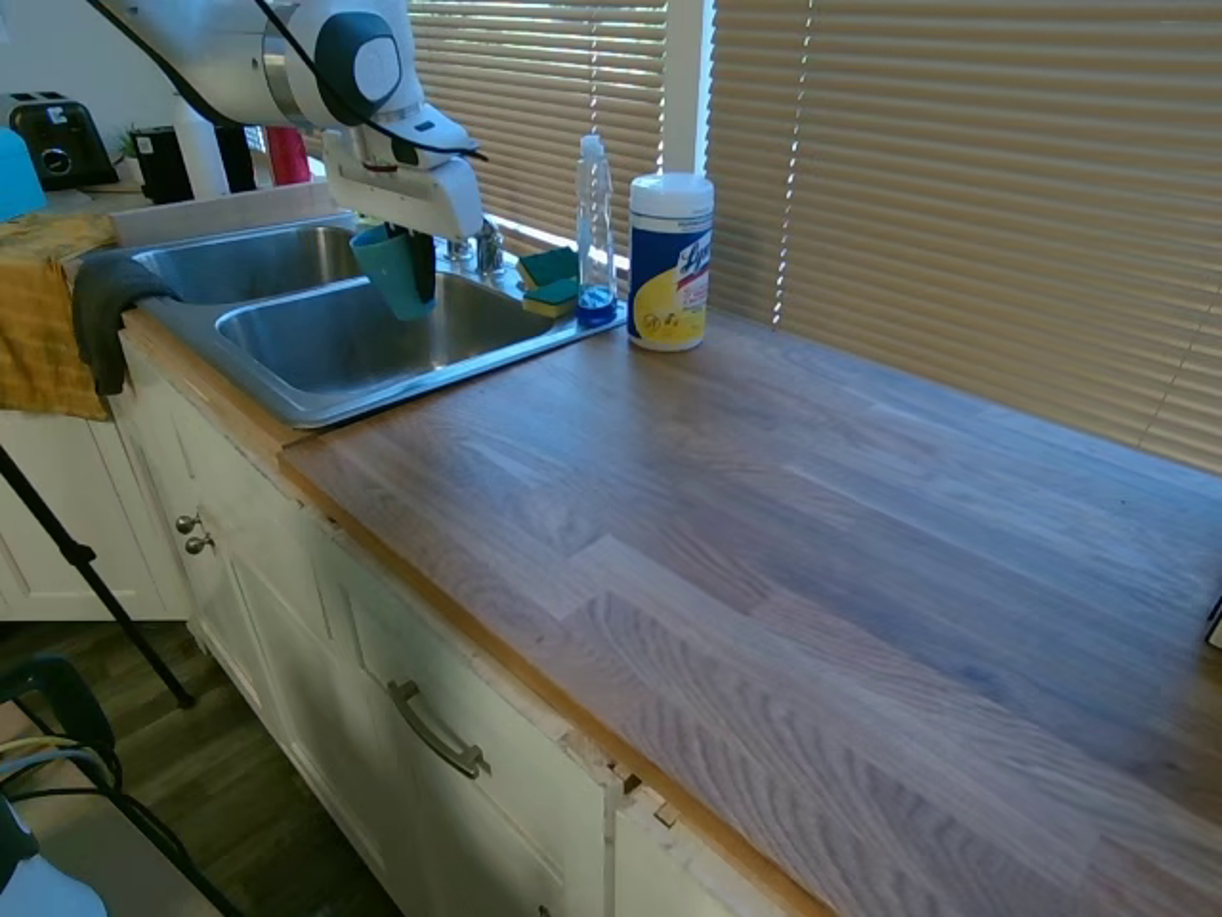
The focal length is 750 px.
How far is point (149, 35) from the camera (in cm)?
56.4
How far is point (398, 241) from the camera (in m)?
0.84
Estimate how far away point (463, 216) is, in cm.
75.0
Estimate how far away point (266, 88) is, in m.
0.61
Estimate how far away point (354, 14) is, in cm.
61.0
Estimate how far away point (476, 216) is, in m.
0.77
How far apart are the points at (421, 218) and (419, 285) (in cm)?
10.0
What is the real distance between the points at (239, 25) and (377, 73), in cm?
10.8
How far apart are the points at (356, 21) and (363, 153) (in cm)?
14.4
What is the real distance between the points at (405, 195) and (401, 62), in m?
0.14
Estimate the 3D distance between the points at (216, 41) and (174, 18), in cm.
3.5
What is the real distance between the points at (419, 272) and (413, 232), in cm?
5.0
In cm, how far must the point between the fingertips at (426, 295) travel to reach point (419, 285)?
2.2
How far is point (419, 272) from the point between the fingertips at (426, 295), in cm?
4.0
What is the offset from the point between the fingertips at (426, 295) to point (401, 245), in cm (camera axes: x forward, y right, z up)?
-4.7, -1.6, 4.5
